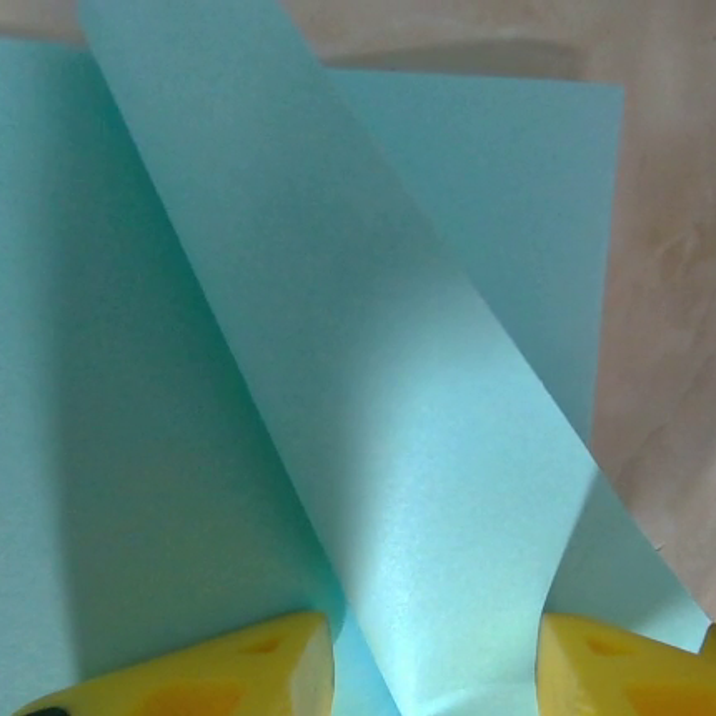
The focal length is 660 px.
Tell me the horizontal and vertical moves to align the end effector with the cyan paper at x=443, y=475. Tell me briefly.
Roughly 1 millimetre to the right and 28 millimetres up.
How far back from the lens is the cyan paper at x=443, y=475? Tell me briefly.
82 millimetres or so.
